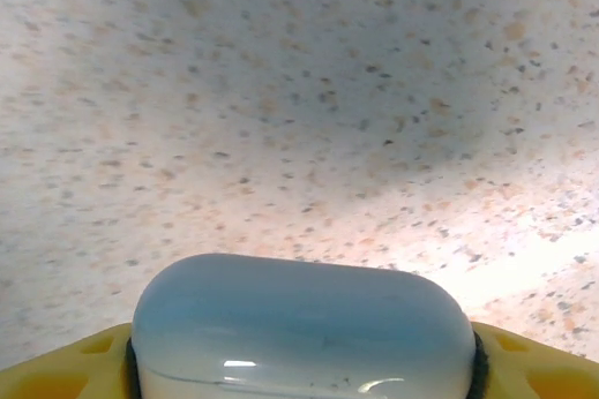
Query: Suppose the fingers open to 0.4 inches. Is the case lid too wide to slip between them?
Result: Yes.
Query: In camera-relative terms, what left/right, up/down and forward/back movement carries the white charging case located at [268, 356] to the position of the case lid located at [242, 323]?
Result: Left: 0.2 inches, up: 0.2 inches and forward: 0.0 inches.
